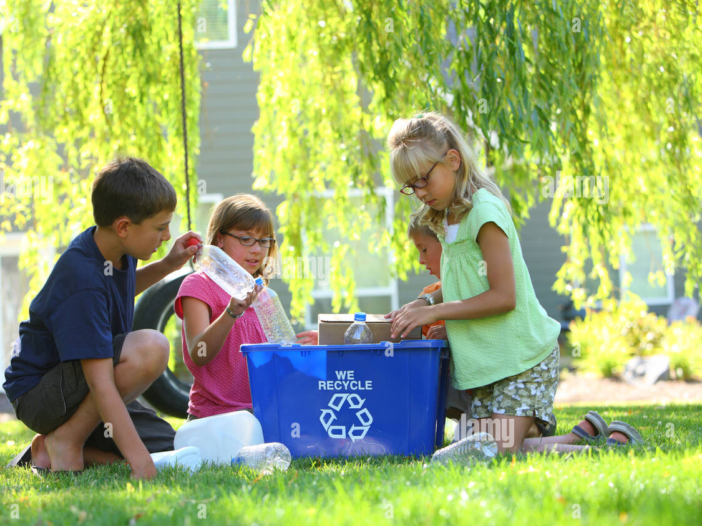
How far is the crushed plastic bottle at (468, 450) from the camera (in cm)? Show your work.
Edges: (432, 456), (497, 445)
True size ≈ 26.3 cm
Size in pixels = √((497 - 432)² + (456 - 445)²) = 66 px
Focal length ≈ 1480 px
Depth = focal length · true size / size in pixels = 1480 · 26.3 / 66 = 589.8 cm
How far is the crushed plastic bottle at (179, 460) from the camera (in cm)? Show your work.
Edges: (154, 465), (201, 456)
True size ≈ 20.6 cm
Size in pixels = √((201 - 154)² + (465 - 456)²) = 48 px
Depth = focal length · true size / size in pixels = 1480 · 20.6 / 48 = 635.2 cm
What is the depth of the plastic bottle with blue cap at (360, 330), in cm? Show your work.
Edges: (358, 312), (358, 344)
True size ≈ 14.7 cm
Size in pixels = 344 - 312 = 32 px
Depth = focal length · true size / size in pixels = 1480 · 14.7 / 32 = 679.9 cm
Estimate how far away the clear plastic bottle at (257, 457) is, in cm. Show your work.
Edges: (231, 462), (291, 455)
True size ≈ 25.5 cm
Size in pixels = √((291 - 231)² + (462 - 455)²) = 60 px
Depth = focal length · true size / size in pixels = 1480 · 25.5 / 60 = 629.0 cm
